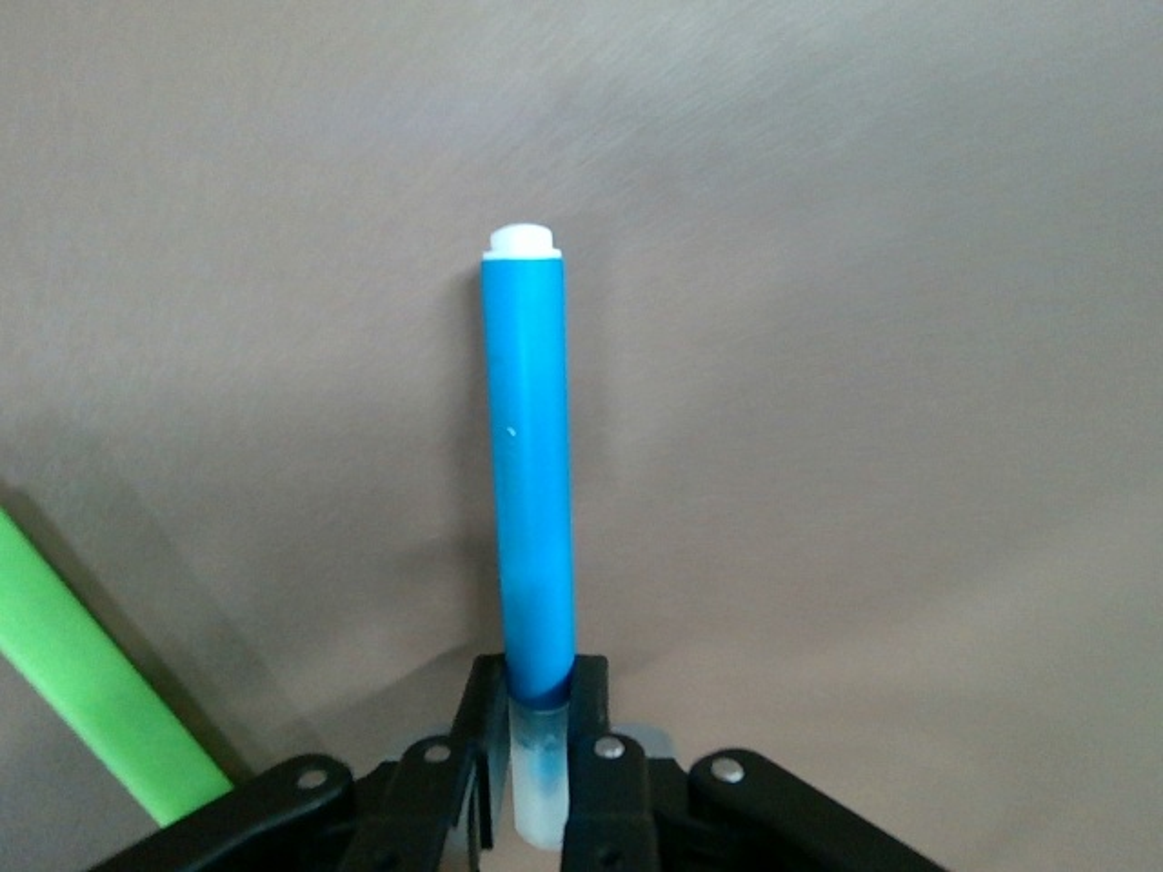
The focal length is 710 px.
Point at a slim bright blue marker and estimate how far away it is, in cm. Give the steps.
Position in the image: (522, 271)
Endpoints: (498, 537), (571, 534)
Size in the image = √((571 − 498)² + (537 − 534)²) = 73 px
True size ≈ 1.4 cm
Distance = focal length × true size / size in the image = 710 × 1.4 / 73 = 13.6 cm
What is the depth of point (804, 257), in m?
0.166
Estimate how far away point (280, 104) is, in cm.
14.1
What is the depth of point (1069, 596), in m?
0.202
